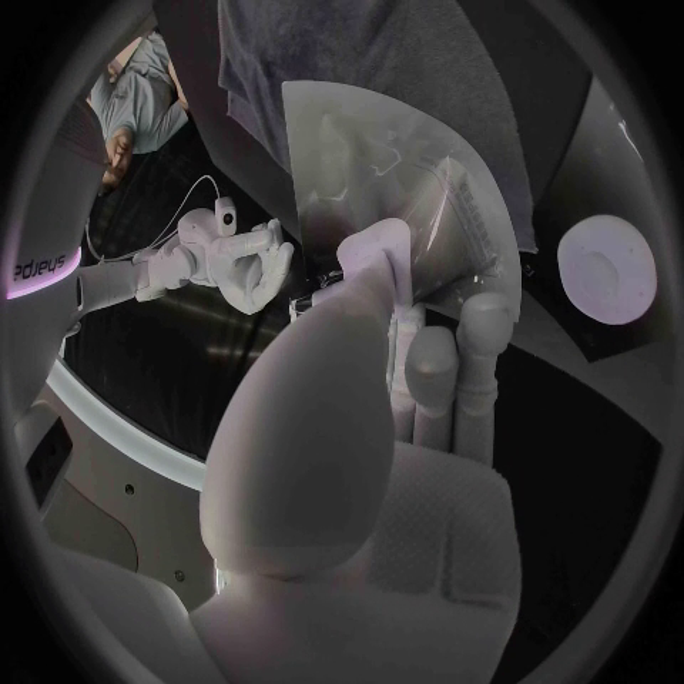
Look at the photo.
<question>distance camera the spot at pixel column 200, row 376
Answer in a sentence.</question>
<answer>Measured from the camera, the spot at pixel column 200, row 376 is 117.7 cm away.</answer>
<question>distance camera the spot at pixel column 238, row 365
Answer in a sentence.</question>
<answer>Measured from the camera, the spot at pixel column 238, row 365 is 133.3 cm away.</answer>
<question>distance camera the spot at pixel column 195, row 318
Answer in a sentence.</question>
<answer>Measured from the camera, the spot at pixel column 195, row 318 is 107.2 cm away.</answer>
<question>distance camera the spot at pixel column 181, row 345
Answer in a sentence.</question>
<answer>Measured from the camera, the spot at pixel column 181, row 345 is 104.9 cm away.</answer>
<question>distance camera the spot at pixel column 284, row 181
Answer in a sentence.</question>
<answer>Measured from the camera, the spot at pixel column 284, row 181 is 32.9 cm away.</answer>
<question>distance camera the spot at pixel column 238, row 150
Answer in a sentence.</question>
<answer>Measured from the camera, the spot at pixel column 238, row 150 is 30.3 cm away.</answer>
